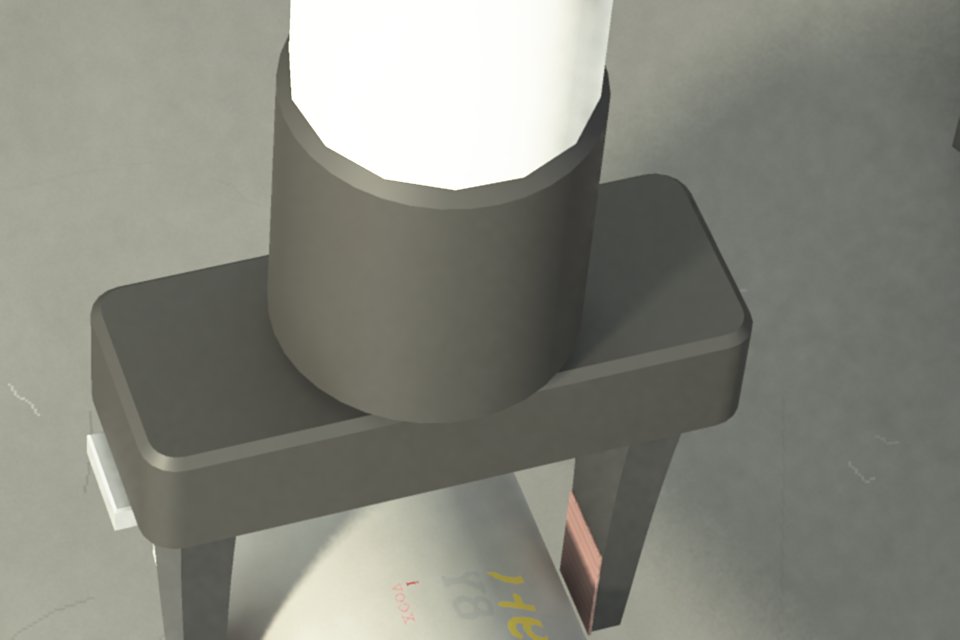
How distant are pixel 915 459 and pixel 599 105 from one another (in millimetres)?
305

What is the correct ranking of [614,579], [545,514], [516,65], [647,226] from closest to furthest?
[516,65]
[647,226]
[614,579]
[545,514]

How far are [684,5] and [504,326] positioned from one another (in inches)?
12.99

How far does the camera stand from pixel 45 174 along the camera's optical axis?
1.01 meters

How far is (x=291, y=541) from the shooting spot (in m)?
0.80

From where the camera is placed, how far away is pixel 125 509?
2.432ft

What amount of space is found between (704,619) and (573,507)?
15.7 centimetres

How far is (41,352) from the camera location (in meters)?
0.99

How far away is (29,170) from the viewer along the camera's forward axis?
1.01 metres

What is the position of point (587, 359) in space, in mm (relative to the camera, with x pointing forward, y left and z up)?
(737, -19, -7)

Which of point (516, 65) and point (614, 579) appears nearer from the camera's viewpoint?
point (516, 65)

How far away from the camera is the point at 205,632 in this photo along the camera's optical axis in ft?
2.55

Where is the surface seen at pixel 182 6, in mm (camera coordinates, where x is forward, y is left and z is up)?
(1024, 74, 77)

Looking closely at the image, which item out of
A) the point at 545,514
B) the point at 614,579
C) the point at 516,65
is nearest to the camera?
the point at 516,65

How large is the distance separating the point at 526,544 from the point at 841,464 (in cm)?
18.0

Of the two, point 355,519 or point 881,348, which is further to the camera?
point 881,348

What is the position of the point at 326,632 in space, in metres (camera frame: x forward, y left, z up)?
(0.790, 0.029, -0.060)

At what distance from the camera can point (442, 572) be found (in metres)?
0.80

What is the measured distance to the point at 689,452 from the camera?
98.0 centimetres

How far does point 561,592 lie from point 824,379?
18.6 centimetres

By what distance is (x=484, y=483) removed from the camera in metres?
0.82

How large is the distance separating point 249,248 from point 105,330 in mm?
266
